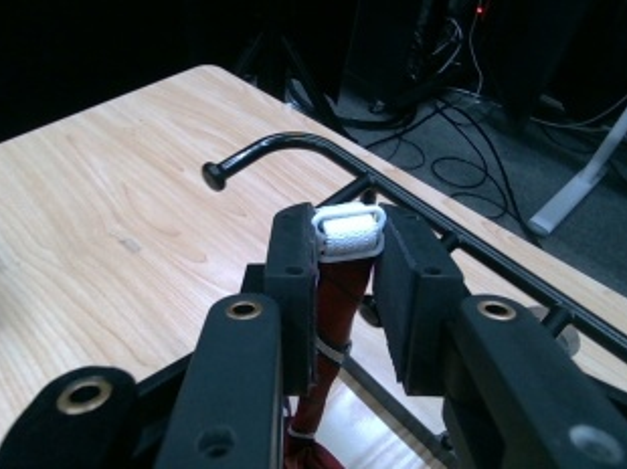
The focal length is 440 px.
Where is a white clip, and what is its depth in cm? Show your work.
Location: (346, 229)
Edge pixels: (346, 203), (355, 259)
Apparent span = √((355 − 346)² + (259 − 203)²) = 57 px
Real span ≈ 1.4 cm
Depth = focal length × real span / apparent span = 440 × 1.4 / 57 = 10.8 cm
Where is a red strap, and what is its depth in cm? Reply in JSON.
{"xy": [338, 292], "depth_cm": 12.3}
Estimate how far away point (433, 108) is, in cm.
178.6
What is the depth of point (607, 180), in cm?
153.5
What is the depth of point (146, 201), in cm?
44.2
